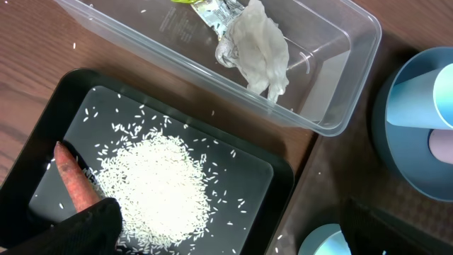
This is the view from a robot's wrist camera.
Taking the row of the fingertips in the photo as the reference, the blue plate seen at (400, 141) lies above it.
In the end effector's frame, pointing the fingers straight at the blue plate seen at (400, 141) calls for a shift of 10 in right and 4 in down.
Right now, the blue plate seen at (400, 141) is 14 in from the gripper tips.
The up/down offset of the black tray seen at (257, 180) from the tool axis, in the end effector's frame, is 5 in down.
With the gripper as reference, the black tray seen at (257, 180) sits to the right.
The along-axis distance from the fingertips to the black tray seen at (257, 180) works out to 7 in.
